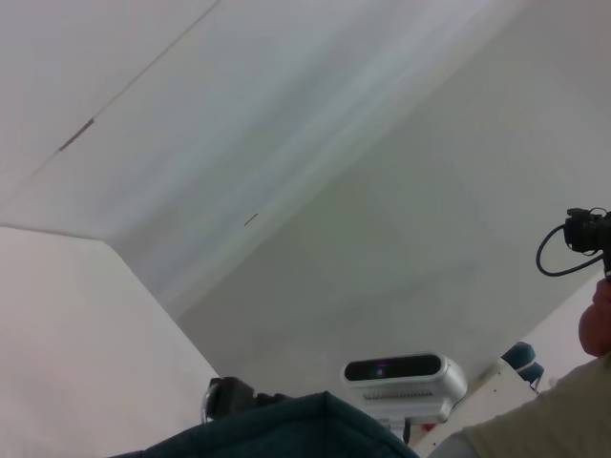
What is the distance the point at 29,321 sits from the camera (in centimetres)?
51.3

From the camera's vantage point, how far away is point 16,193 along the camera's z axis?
22.05 inches

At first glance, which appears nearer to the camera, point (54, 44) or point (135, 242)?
point (54, 44)

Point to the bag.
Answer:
(286, 430)

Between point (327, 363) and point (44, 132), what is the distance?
112.9 cm

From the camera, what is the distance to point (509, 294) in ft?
4.990

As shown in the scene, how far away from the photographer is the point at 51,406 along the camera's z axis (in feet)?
1.472

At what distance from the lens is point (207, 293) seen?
1513mm

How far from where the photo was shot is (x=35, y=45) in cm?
41.6

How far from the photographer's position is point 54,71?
452 millimetres

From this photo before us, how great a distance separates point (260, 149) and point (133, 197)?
0.238 metres

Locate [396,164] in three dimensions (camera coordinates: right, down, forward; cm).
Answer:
(25.4, -17.6, 152.4)

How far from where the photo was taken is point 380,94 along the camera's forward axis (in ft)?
3.724

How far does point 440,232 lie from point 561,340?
1.847 ft

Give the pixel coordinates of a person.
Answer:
(535,425)

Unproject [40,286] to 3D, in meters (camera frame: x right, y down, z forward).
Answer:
(-0.253, 0.054, 0.575)

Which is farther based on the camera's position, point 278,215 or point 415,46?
point 278,215

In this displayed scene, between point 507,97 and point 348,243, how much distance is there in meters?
0.557

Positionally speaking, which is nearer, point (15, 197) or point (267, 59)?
point (15, 197)
